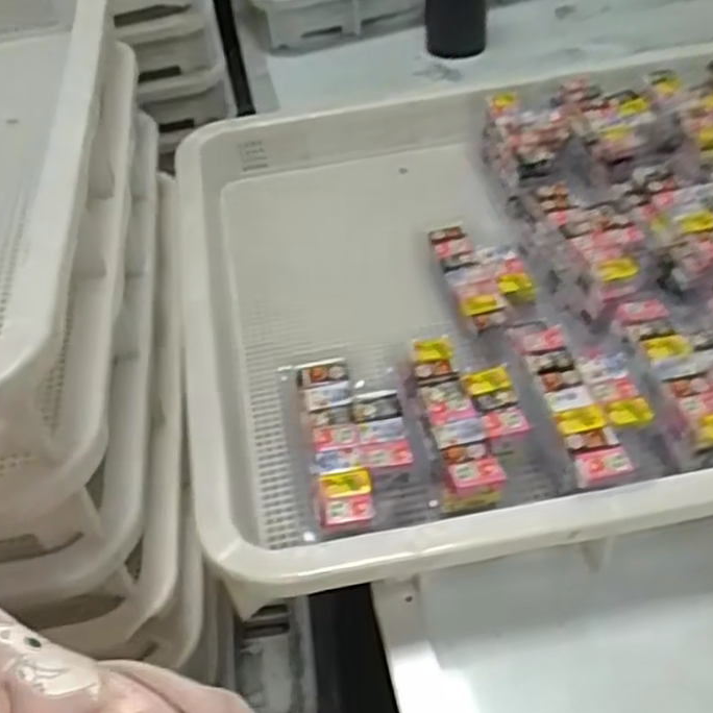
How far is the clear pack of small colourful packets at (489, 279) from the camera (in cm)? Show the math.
Edges: (454, 225), (498, 328)
True size ≈ 8.0 cm
Apparent size = √((498 - 454)² + (328 - 225)²) = 112 px
Focal length ≈ 820 px
Depth = focal length · true size / apparent size = 820 · 8.0 / 112 = 58.6 cm
